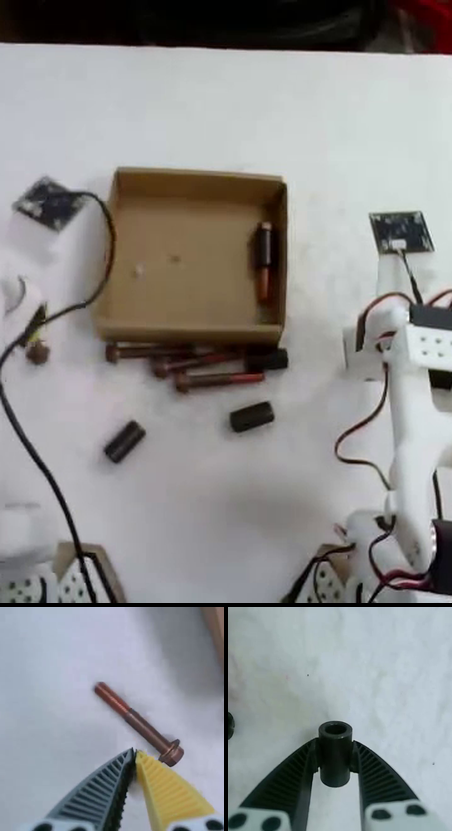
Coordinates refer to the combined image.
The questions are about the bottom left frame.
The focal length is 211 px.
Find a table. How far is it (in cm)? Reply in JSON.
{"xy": [48, 658], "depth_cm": 13.6}
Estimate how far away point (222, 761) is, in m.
0.15
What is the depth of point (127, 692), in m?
0.14
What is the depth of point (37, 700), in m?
0.14
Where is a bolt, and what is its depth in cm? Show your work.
Location: (133, 721)
Edge pixels: (97, 695), (180, 758)
Size in pixels = sqrt((180 - 97)**2 + (758 - 695)**2) = 104 px
True size ~ 7.0 cm
Distance = focal length * true size / size in pixels = 211 * 7.0 / 104 = 14.2 cm
